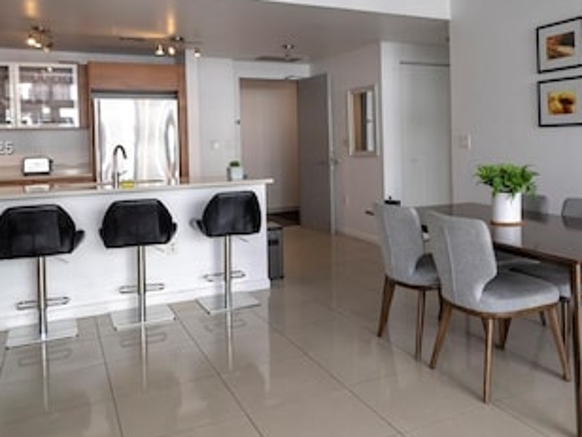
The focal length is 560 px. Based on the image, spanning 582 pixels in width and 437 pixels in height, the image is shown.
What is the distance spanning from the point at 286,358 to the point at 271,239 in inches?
71.1

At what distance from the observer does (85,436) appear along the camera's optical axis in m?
2.64

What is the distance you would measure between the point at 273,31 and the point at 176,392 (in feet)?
11.9

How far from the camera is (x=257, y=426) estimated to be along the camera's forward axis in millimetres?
2571

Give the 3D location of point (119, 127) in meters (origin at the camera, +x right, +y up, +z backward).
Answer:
(-1.86, 1.04, -6.49)

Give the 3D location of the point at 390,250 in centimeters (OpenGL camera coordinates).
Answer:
(58, -18, -319)

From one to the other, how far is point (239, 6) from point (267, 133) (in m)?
4.86

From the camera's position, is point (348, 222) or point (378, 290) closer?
point (378, 290)

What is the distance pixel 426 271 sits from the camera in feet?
10.3

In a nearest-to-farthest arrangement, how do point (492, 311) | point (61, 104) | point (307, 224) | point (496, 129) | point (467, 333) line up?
point (492, 311)
point (467, 333)
point (496, 129)
point (61, 104)
point (307, 224)

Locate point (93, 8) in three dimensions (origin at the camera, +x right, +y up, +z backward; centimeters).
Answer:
(-154, 168, -451)

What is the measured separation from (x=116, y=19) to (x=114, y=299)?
238 centimetres

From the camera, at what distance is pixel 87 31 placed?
5500 mm

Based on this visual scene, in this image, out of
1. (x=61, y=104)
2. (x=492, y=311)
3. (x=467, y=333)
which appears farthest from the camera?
(x=61, y=104)

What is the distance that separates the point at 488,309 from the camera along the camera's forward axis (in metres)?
2.56

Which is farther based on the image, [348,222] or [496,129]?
[348,222]

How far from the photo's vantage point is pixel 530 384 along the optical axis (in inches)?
107

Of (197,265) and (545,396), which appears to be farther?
(197,265)

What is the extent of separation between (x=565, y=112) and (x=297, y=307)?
2406mm

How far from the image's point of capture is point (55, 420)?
9.20 ft

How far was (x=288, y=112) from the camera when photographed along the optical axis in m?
9.33

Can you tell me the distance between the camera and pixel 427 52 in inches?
244

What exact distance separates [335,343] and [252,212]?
122 cm
